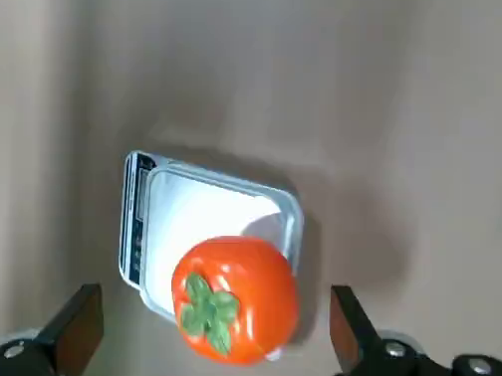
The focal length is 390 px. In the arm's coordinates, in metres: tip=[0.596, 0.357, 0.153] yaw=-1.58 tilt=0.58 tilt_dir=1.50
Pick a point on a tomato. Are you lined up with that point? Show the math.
Tomato: pixel (235, 301)
Spot straight below the gripper: (345, 213)
Offset right in the image: about -0.032 m
Offset up in the image: about -0.037 m
Image right, in the arm's axes = (cos(yaw), sin(yaw)) = (cos(-1.58), sin(-1.58)) = (-0.009, -1.000)
Image up, in the arm's axes = (-sin(yaw), cos(yaw)) = (1.000, -0.009)
Move = offset right * image right + offset up * image up = -0.032 * (-0.009, -1.000) + (-0.037) * (1.000, -0.009) = (-0.037, 0.032) m
Target = tip + move = (0.596, 0.357) + (-0.037, 0.032) = (0.559, 0.389) m
Distance to move = sqrt((-0.037)^2 + 0.032^2) = 0.049 m
Lined up (within 0.02 m)? 0.049 >= 0.02, so no
